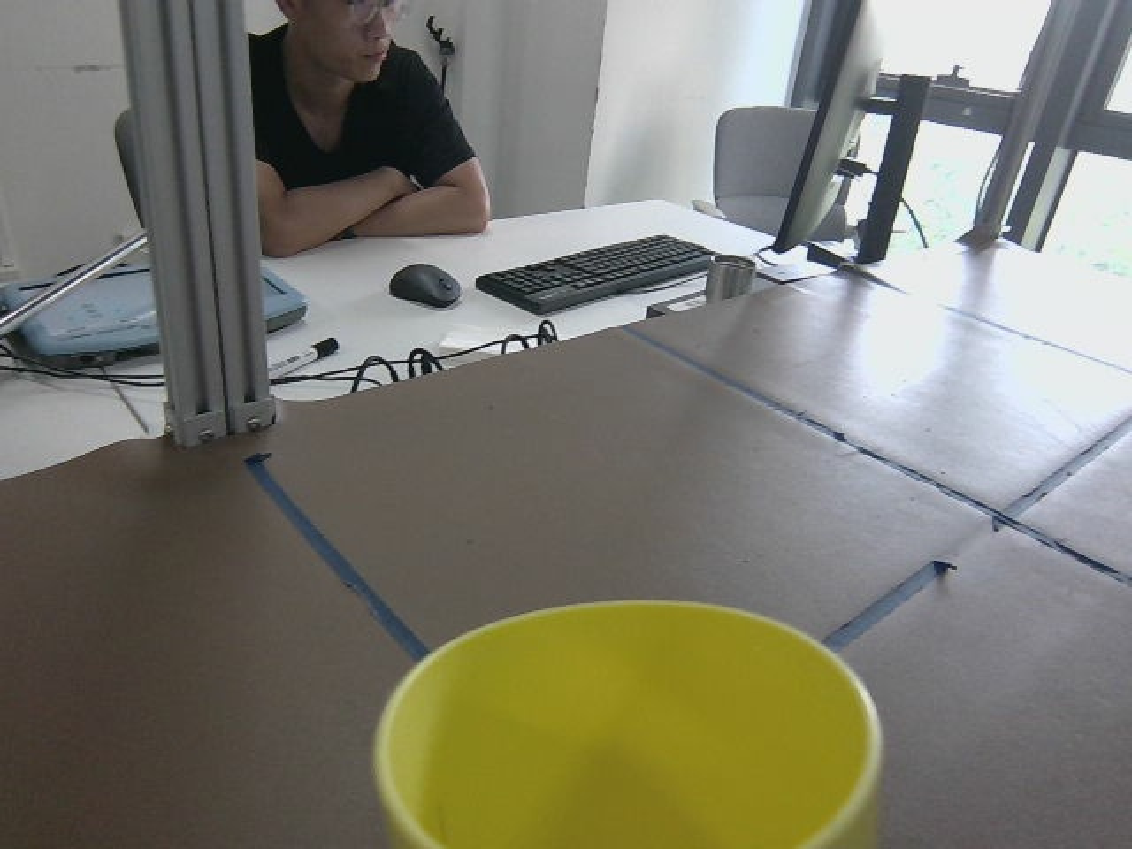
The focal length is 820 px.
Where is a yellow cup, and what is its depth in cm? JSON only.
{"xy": [614, 724], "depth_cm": 15.9}
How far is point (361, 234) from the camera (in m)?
1.308
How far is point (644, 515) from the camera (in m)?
0.541
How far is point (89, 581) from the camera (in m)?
0.442
